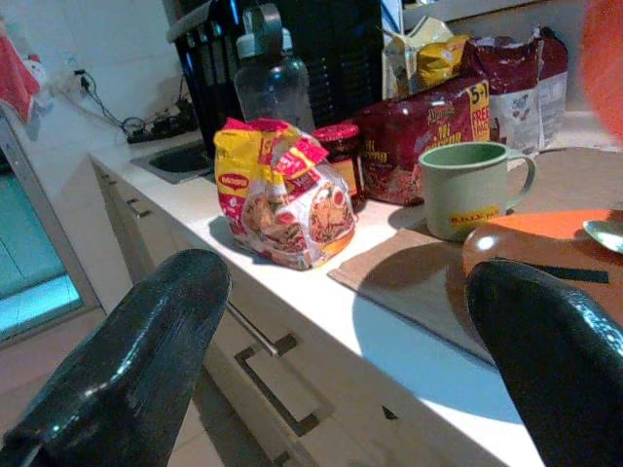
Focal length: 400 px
To grasp the pale green mug at [466, 190], what opening width is needed? (Unit: centimeters)
=> 11.3
Find the real distance, not the image one, between the brown mat at [428, 293] and the red-lidded jar at [339, 156]. (Unit: centimeters)
=> 21.6
How far does the camera sit from the yellow-and-red noodle pack at [283, 199]? (Unit: centimeters)
=> 36.4
